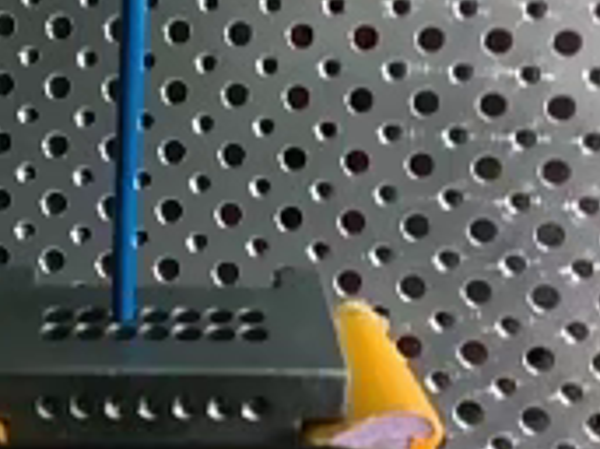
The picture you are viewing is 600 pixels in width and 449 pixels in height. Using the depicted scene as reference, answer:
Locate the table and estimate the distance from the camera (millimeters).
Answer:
[535,82], 342 millimeters

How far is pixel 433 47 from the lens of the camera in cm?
34.4

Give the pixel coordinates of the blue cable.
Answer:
(131, 47)

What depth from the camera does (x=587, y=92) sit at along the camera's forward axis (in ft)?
1.12

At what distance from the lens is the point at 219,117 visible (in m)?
0.35

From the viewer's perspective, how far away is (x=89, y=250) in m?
0.35

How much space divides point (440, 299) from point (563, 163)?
2.26 inches

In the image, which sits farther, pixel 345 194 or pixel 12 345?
pixel 345 194

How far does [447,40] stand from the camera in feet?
1.12

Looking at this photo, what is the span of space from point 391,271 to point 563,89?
3.05 inches

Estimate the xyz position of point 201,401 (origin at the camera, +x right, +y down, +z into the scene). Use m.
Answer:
(-0.010, 0.018, 0.107)

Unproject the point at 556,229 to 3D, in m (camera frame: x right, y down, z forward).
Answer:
(0.080, 0.001, 0.352)

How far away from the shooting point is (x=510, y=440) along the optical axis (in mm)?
360

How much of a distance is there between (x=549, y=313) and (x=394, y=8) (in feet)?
0.36

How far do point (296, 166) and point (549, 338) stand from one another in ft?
0.32

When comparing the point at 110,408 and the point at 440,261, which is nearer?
the point at 110,408

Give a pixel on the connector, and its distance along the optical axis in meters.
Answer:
[156, 345], 0.109 meters

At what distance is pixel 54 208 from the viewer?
1.171ft

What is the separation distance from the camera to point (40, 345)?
107mm
